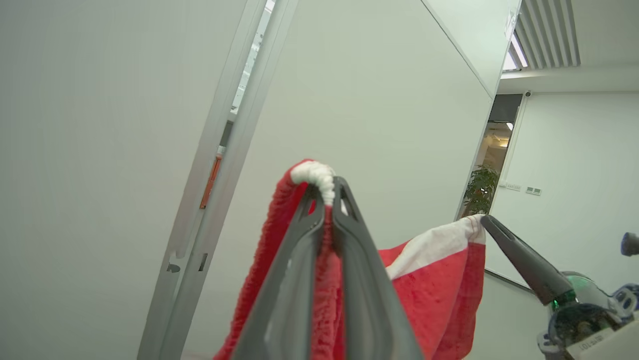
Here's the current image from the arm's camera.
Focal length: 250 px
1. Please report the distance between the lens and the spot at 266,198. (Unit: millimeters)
504 millimeters
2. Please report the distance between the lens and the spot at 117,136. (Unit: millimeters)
339 millimeters
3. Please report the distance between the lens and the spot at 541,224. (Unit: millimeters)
3001 millimeters
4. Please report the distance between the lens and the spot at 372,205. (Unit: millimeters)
698 millimeters
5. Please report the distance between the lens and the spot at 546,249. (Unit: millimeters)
2952 millimeters
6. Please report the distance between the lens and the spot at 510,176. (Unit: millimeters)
3306 millimeters
